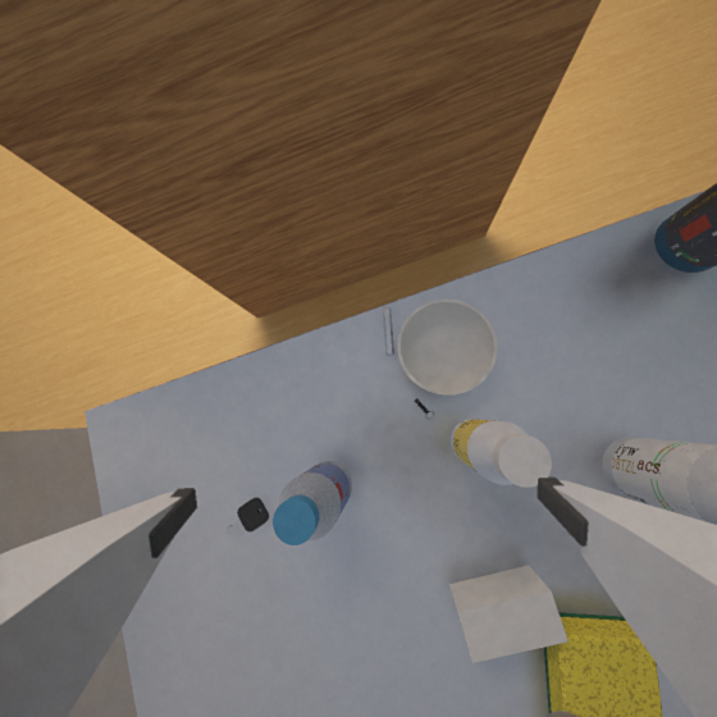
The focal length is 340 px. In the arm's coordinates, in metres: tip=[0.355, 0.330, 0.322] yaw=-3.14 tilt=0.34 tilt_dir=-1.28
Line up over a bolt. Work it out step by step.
Bolt: pixel (425, 410)
Spot straight below the gripper: (388, 437)
Gap right in the image ≈ 0.038 m
Gap up in the image ≈ 0.026 m
Image right, in the arm's axes = (cos(yaw), sin(yaw)) = (cos(-3.14), sin(-3.14)) = (-1.000, -0.002)
Image up, in the arm's axes = (-sin(yaw), cos(yaw)) = (0.002, -1.000)
Move = gap right * image right + gap up * image up = 0.038 * (-1.000, -0.002) + 0.026 * (0.002, -1.000) = (-0.038, -0.026) m
New position = tip + move = (0.355, 0.330) + (-0.038, -0.026) = (0.317, 0.304) m
Distance to move = sqrt((-0.038)^2 + (-0.026)^2) = 0.046 m
Lined up already (within 0.02 m)? 0.046 >= 0.02, so no
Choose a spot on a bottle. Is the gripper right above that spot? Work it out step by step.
Bottle: pixel (311, 503)
Spot straight below the gripper: (388, 437)
Gap right in the image ≈ -0.052 m
Gap up in the image ≈ -0.037 m
Image right, in the arm's axes = (cos(yaw), sin(yaw)) = (cos(-3.14), sin(-3.14)) = (-1.000, -0.002)
Image up, in the arm's axes = (-sin(yaw), cos(yaw)) = (0.002, -1.000)
Move = gap right * image right + gap up * image up = -0.052 * (-1.000, -0.002) + (-0.037) * (0.002, -1.000) = (0.052, 0.037) m
New position = tip + move = (0.355, 0.330) + (0.052, 0.037) = (0.407, 0.367) m
Distance to move = sqrt(0.052^2 + 0.037^2) = 0.064 m
Lined up (within 0.02 m)? 0.064 >= 0.02, so no
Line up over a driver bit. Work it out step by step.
Driver bit: pixel (388, 330)
Spot straight below the gripper: (388, 437)
Gap right in the image ≈ 0.004 m
Gap up in the image ≈ 0.110 m
Image right, in the arm's axes = (cos(yaw), sin(yaw)) = (cos(-3.14), sin(-3.14)) = (-1.000, -0.002)
Image up, in the arm's axes = (-sin(yaw), cos(yaw)) = (0.002, -1.000)
Move = gap right * image right + gap up * image up = 0.004 * (-1.000, -0.002) + 0.110 * (0.002, -1.000) = (-0.004, -0.110) m
New position = tip + move = (0.355, 0.330) + (-0.004, -0.110) = (0.351, 0.220) m
Distance to move = sqrt((-0.004)^2 + (-0.110)^2) = 0.110 m
Lined up already (within 0.02 m)? 0.110 >= 0.02, so no
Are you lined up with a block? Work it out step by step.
Block: pixel (507, 613)
Spot straight below the gripper: (388, 437)
Gap right in the image ≈ 0.091 m
Gap up in the image ≈ -0.137 m
Image right, in the arm's axes = (cos(yaw), sin(yaw)) = (cos(-3.14), sin(-3.14)) = (-1.000, -0.002)
Image up, in the arm's axes = (-sin(yaw), cos(yaw)) = (0.002, -1.000)
Move = gap right * image right + gap up * image up = 0.091 * (-1.000, -0.002) + (-0.137) * (0.002, -1.000) = (-0.091, 0.137) m
New position = tip + move = (0.355, 0.330) + (-0.091, 0.137) = (0.264, 0.467) m
Distance to move = sqrt((-0.091)^2 + 0.137^2) = 0.164 m
Lined up (within 0.02 m)? 0.164 >= 0.02, so no
